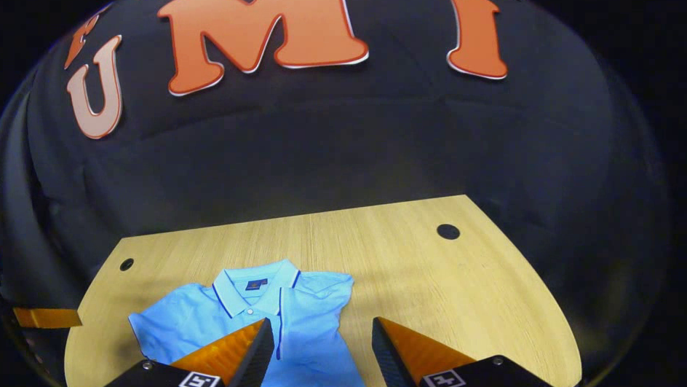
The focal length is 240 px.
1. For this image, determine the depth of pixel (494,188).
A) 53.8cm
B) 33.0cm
A
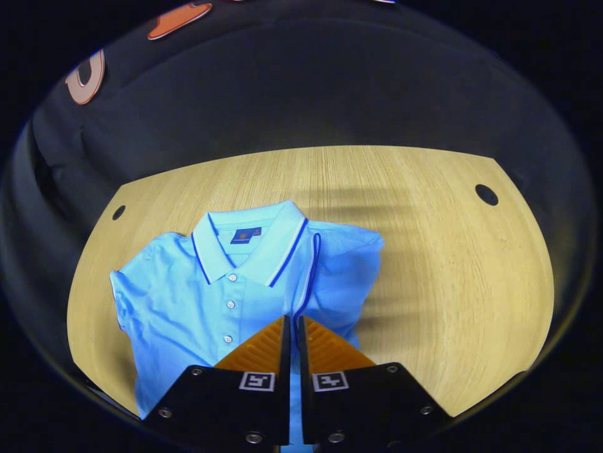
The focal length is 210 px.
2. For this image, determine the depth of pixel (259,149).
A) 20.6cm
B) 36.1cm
B
